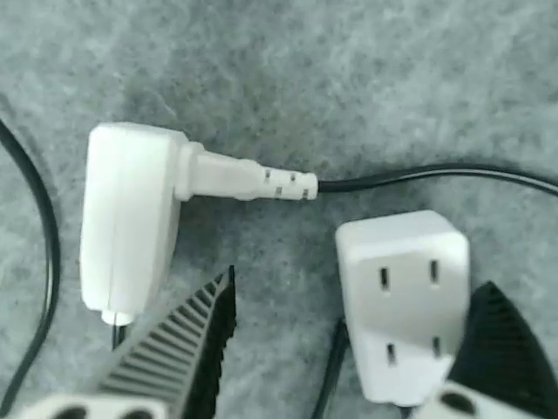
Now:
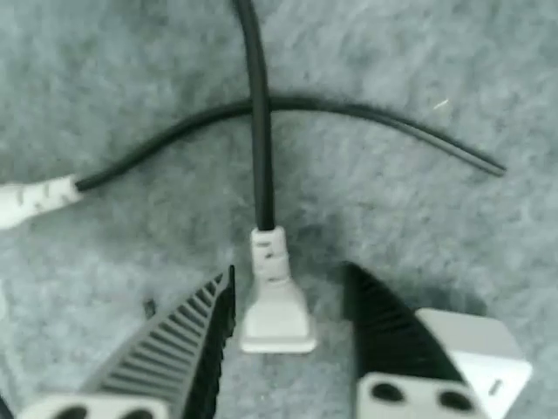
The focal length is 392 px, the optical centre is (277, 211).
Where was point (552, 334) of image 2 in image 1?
out of view
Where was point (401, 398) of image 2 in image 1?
on the gripper
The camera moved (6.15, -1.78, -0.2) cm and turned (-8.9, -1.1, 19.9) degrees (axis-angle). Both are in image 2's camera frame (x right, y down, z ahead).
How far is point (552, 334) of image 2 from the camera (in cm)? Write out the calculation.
Same point in image 1: out of view, so can't triangulate
Estimated depth ~ 12.9 cm
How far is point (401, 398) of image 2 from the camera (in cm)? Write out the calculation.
Same point in image 1: it moves with the camera, so can't triangulate
Estimated depth ~ 7.3 cm
